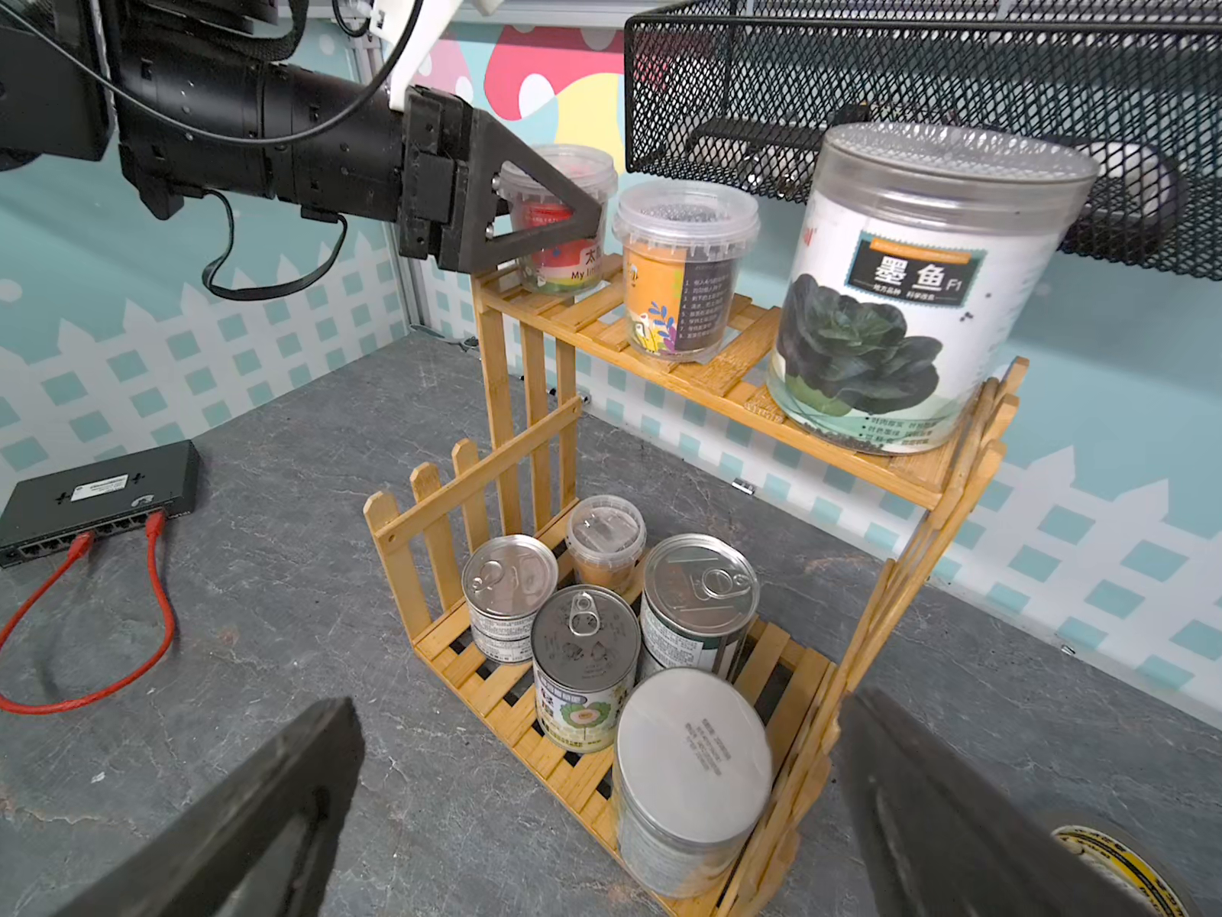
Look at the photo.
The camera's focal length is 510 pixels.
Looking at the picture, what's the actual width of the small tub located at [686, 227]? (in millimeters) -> About 54 mm
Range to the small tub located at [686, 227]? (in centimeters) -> About 22.2 cm
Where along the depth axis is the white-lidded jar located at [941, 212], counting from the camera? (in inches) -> About 6.3 in
